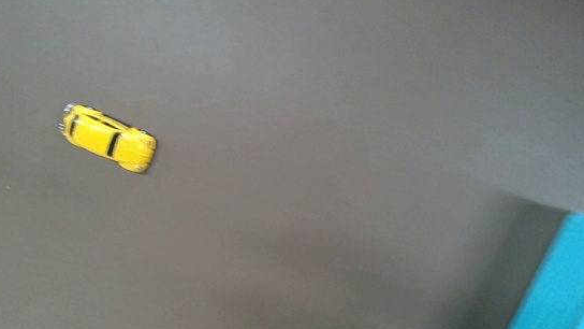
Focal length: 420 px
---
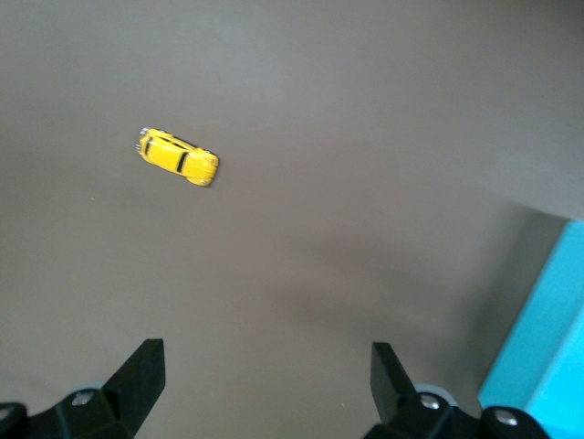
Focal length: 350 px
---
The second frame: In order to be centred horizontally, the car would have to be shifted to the right.
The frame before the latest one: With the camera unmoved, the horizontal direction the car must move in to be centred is right.
